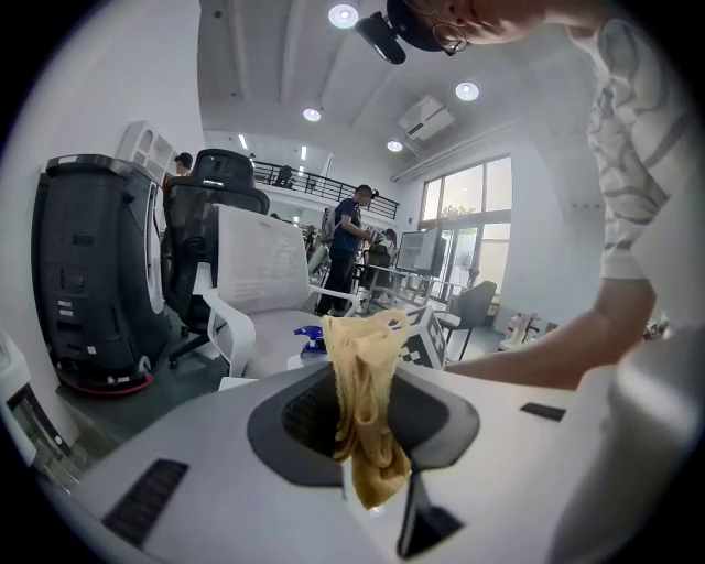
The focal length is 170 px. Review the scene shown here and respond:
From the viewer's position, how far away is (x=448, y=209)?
4729 mm

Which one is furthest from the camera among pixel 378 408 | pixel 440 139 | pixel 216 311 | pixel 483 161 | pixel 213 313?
pixel 440 139

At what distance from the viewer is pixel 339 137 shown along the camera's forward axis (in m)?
4.743

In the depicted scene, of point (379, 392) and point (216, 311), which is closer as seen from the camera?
point (379, 392)

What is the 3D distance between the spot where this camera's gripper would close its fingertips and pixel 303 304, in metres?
0.842

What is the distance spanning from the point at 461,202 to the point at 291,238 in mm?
5418

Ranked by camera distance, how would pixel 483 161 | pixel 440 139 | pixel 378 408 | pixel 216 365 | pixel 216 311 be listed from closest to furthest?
pixel 378 408 → pixel 216 311 → pixel 216 365 → pixel 483 161 → pixel 440 139

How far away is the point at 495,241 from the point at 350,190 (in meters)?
4.791

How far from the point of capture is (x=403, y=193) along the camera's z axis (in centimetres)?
606.4

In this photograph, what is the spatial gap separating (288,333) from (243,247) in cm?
38.1

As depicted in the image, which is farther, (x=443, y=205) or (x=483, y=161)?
(x=443, y=205)

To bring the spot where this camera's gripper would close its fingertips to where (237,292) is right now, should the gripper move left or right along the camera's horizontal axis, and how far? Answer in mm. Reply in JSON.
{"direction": "left", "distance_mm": 447}

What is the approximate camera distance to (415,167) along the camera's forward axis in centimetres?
496.2

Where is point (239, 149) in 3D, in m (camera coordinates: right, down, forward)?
(-4.135, -4.716, 4.305)

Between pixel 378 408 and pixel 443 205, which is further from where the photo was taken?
pixel 443 205

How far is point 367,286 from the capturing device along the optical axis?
8.587ft

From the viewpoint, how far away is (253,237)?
62.8 cm

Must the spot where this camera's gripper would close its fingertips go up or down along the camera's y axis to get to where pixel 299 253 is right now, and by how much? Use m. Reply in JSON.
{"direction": "up", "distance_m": 0.197}

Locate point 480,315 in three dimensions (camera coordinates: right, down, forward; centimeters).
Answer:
(106.3, 29.1, 122.1)

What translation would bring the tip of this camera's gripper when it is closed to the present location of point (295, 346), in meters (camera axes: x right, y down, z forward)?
(-0.216, 0.172, 0.430)

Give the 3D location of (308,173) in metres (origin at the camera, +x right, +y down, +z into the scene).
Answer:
(-1.628, -3.758, 5.117)

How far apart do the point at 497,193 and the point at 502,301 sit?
108.47 inches

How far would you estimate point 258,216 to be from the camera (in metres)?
0.649

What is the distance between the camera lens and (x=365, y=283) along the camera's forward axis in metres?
2.660

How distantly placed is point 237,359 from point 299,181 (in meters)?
6.165

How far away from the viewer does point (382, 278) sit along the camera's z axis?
8.296 ft

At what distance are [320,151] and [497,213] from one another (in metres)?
5.754
